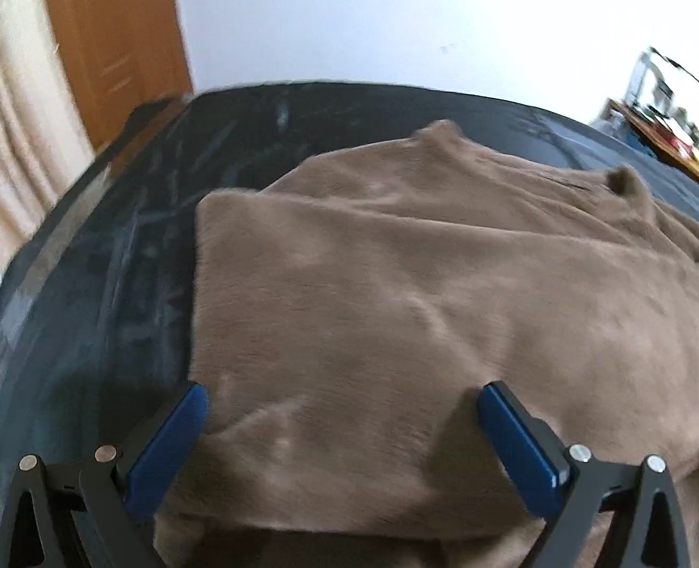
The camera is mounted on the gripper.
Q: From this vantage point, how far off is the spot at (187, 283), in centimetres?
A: approximately 20.0 centimetres
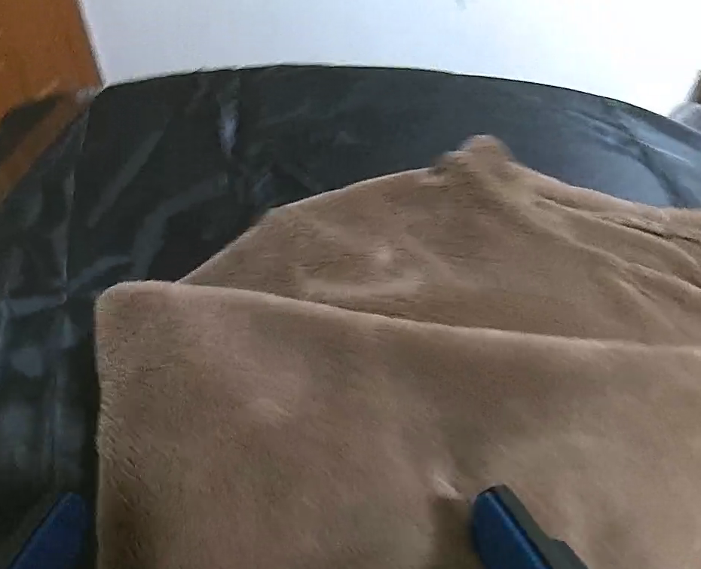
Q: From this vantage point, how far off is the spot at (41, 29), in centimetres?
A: approximately 112.8 centimetres
